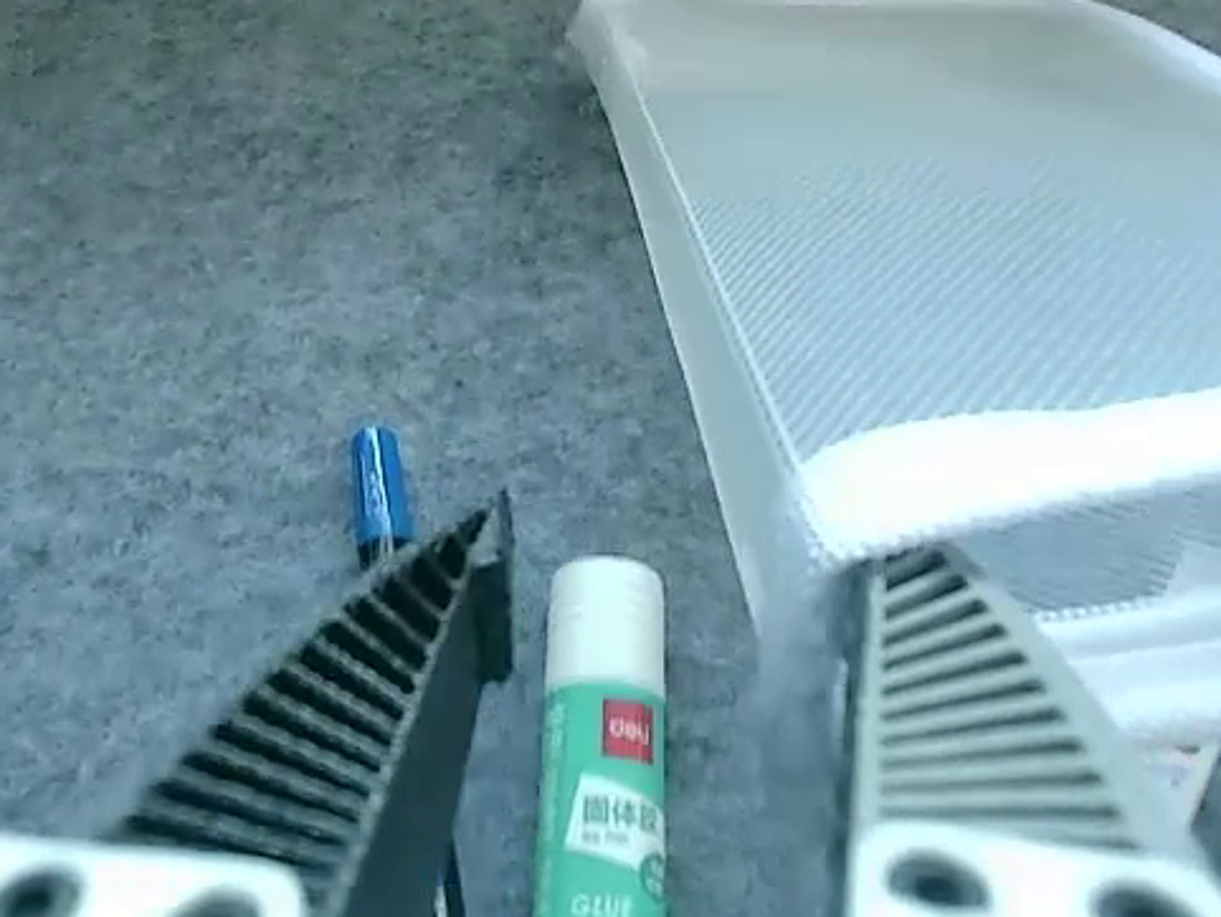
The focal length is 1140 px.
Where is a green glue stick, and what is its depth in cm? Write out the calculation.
Pixel: (599, 778)
Opposite edges: (540, 761), (664, 761)
Span in the image = 664 − 540 = 124 px
Physical span ≈ 2.0 cm
Depth = focal length × physical span / span in the image = 1140 × 2.0 / 124 = 18.4 cm
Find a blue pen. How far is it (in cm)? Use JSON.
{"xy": [378, 487], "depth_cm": 23.0}
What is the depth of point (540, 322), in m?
0.262
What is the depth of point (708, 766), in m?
0.198
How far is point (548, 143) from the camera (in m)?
0.301
